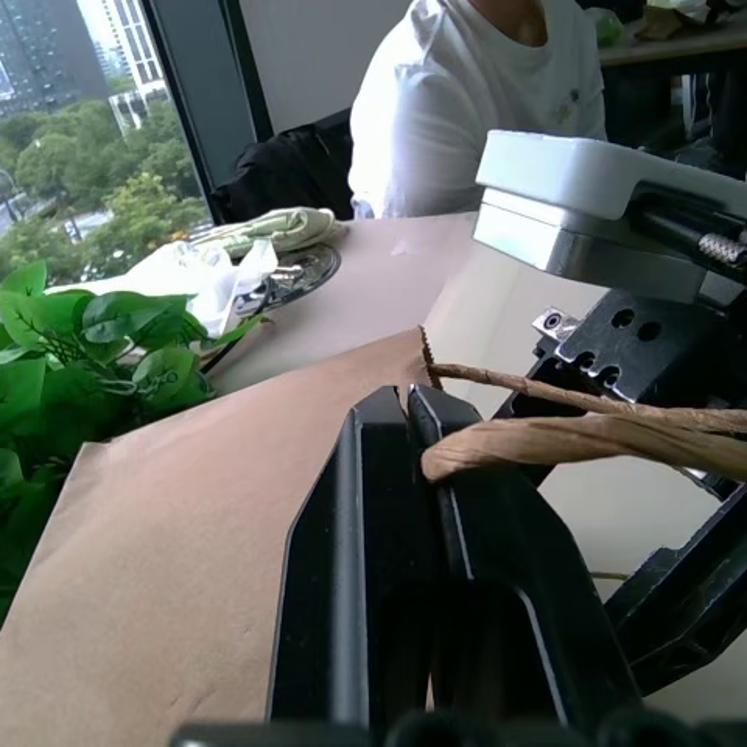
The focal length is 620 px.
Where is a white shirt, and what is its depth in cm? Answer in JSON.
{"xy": [481, 80], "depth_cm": 79.5}
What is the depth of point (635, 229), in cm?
10.4
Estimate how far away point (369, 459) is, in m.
0.068
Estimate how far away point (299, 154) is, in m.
0.847
